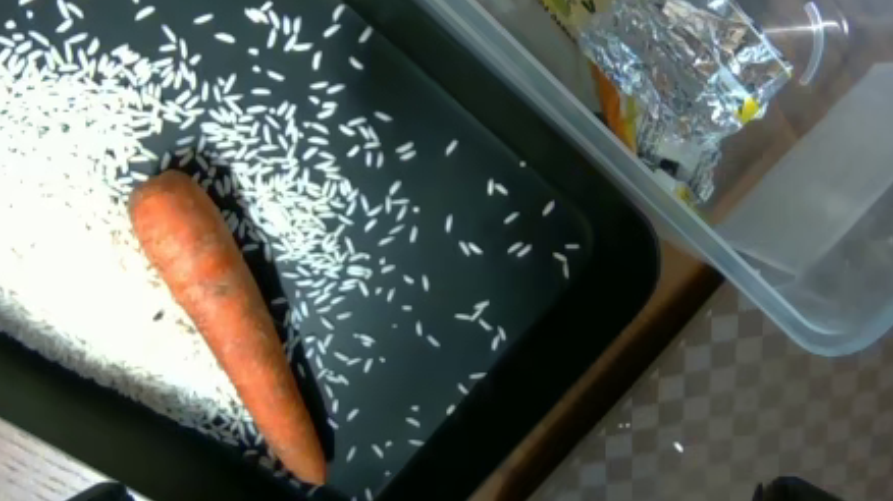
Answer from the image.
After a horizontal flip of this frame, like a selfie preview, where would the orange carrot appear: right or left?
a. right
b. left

a

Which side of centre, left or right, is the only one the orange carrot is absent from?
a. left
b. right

b

